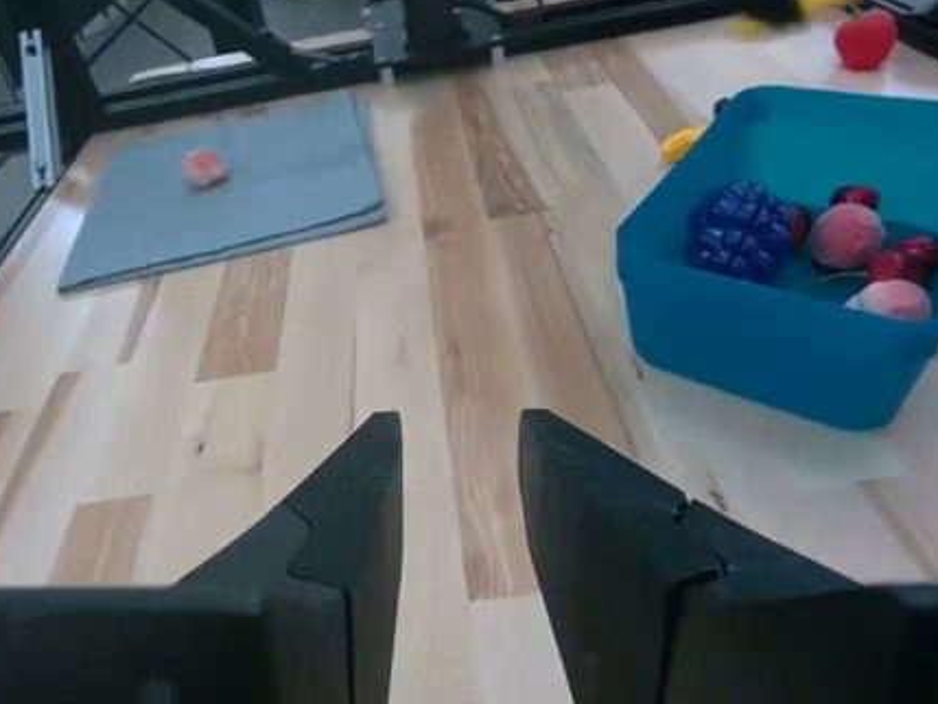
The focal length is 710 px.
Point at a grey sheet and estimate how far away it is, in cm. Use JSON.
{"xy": [300, 191], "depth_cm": 53.2}
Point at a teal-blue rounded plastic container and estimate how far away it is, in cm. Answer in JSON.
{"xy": [772, 344], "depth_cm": 28.3}
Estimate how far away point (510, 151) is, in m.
0.532
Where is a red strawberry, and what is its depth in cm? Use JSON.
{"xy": [864, 38], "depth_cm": 52.8}
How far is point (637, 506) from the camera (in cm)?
7.2
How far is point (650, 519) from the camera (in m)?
0.069
